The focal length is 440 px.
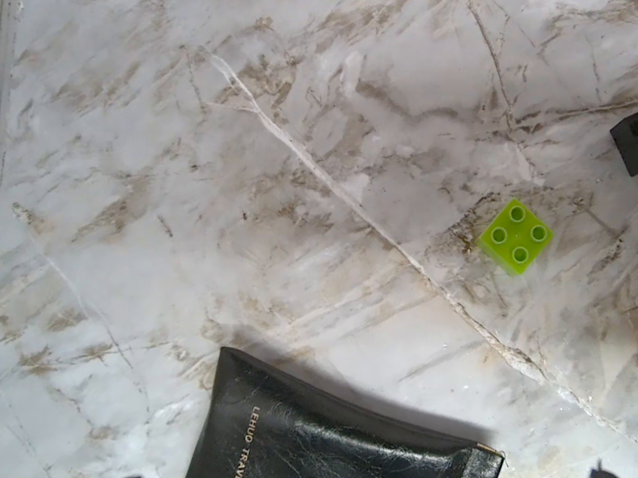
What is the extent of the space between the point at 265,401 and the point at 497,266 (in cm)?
16.1

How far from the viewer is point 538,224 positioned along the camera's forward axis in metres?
0.243

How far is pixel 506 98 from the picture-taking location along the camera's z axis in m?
0.277

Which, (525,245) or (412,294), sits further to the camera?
(412,294)

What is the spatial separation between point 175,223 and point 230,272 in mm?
50

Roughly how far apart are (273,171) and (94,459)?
8.30 inches

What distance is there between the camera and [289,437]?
0.841 ft

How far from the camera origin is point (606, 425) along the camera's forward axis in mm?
245

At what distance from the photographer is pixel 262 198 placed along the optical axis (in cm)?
30.0

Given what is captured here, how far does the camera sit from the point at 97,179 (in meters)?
0.324

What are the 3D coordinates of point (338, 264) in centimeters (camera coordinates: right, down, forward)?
(1.4, 1.6, 28.6)

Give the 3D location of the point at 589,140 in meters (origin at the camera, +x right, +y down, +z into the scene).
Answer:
(0.173, -0.059, 0.264)

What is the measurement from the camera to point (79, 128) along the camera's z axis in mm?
331

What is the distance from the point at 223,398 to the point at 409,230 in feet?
0.486

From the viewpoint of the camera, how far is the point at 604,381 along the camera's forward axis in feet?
0.811

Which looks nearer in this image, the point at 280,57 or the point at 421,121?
the point at 421,121

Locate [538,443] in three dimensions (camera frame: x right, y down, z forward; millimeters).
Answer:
(133, 116, 251)

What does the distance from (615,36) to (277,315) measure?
0.912 feet

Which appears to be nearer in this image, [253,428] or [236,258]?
[253,428]

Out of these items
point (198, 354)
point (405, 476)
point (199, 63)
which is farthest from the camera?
point (199, 63)

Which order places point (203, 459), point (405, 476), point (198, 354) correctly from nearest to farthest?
point (405, 476)
point (203, 459)
point (198, 354)

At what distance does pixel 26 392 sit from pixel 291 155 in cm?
23.1

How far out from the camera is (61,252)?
0.323 metres
